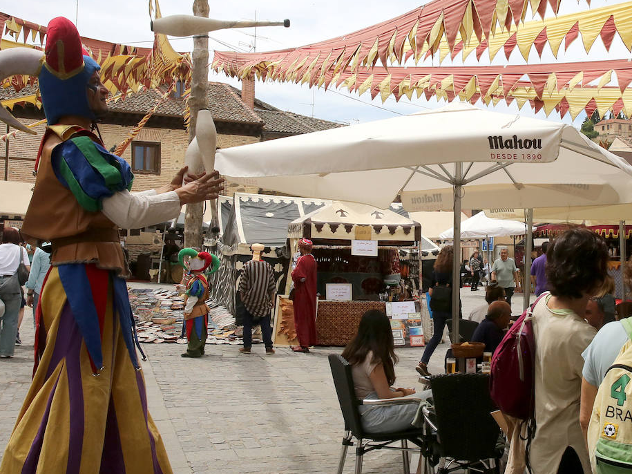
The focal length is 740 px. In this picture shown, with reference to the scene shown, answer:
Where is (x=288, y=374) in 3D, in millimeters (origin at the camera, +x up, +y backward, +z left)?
(-1833, -9703, 367)

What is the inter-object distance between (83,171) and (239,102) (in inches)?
1516

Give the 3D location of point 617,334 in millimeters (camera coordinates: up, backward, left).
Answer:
(-305, -2289, -950)

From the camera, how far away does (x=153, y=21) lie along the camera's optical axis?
3151 millimetres

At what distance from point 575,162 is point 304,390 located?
4.17 meters

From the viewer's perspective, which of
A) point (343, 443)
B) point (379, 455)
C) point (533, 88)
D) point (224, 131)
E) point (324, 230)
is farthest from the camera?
point (224, 131)

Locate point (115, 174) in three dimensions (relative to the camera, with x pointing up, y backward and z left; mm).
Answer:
(226, -2716, 731)

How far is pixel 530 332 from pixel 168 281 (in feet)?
88.4

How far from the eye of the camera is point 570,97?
8659 millimetres

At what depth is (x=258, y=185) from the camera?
18.9 feet

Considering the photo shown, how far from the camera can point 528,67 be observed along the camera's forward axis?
8.41 meters

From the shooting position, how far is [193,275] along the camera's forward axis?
1147 cm

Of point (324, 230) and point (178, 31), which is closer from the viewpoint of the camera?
point (178, 31)

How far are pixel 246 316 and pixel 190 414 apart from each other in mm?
4819

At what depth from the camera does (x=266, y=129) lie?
41.1m

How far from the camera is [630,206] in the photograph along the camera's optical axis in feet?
29.5

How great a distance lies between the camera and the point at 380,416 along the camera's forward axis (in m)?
4.54

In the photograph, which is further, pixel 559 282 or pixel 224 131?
pixel 224 131

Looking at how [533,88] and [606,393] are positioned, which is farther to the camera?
[533,88]

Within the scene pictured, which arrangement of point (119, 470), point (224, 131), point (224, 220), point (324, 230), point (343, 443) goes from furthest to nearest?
point (224, 131) > point (224, 220) > point (324, 230) > point (343, 443) > point (119, 470)

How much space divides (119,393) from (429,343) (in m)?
7.53

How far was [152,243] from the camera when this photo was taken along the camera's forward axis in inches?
1288

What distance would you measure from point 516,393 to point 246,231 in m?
13.3
